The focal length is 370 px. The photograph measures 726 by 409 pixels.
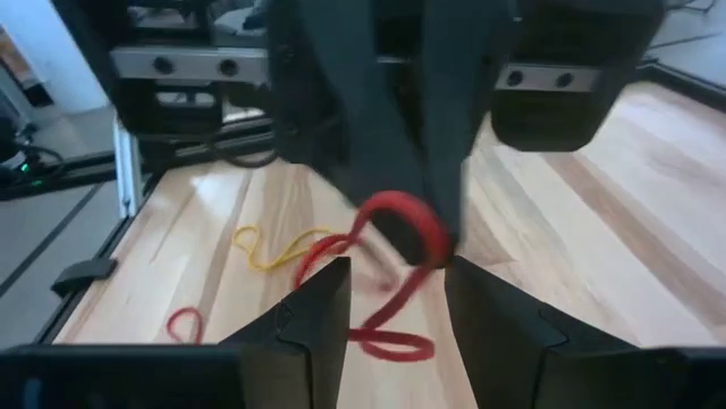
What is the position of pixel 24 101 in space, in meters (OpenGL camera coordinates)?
(-3.234, 1.013, -3.458)

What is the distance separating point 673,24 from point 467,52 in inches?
166.42

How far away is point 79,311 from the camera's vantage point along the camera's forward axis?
13.45 inches

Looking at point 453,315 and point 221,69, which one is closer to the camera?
point 453,315

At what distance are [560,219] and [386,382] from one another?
218 millimetres

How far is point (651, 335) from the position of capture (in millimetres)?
239

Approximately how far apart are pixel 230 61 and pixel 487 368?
0.117 metres

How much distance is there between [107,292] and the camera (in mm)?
357

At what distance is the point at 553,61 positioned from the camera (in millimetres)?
134

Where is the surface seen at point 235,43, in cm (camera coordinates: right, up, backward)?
(-4.3, 5.5, -12.2)

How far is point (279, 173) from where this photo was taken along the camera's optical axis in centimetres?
48.8

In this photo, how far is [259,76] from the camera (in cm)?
12.1

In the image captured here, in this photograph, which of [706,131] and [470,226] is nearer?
[470,226]

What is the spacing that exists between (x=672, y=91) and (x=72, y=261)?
78.3 cm

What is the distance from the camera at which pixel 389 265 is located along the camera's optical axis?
32.6cm

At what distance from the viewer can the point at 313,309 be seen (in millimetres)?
71

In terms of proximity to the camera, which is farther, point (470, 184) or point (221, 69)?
point (470, 184)

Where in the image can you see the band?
[394,232]
